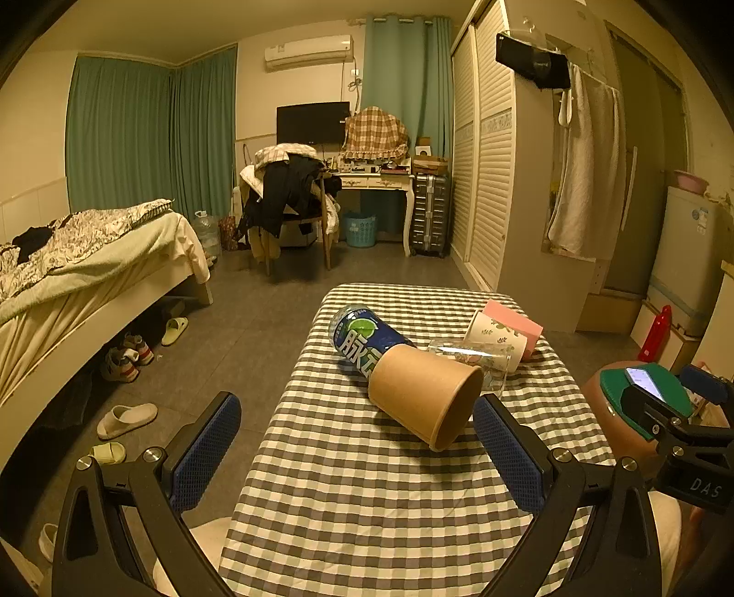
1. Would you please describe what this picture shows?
A bedroom seen from above a table with a checked cloth, where cups and a bottle lie between two gripper jaws, with a bed, a desk and a wardrobe around the room.
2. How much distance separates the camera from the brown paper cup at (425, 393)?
approximately 22.7 centimeters
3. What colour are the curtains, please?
Teal green
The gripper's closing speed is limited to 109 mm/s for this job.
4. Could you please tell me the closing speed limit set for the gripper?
The gripper's closing speed is limited to 109 mm/s.
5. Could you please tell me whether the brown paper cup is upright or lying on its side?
Lying on its side
